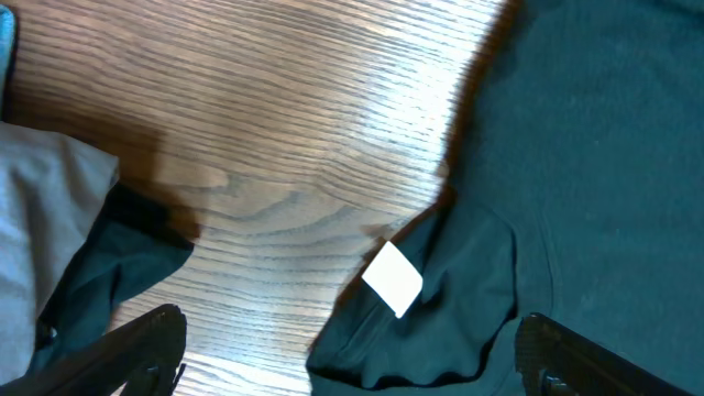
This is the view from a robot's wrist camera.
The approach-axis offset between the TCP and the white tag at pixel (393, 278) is 4 inches.
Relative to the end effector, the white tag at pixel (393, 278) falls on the right.
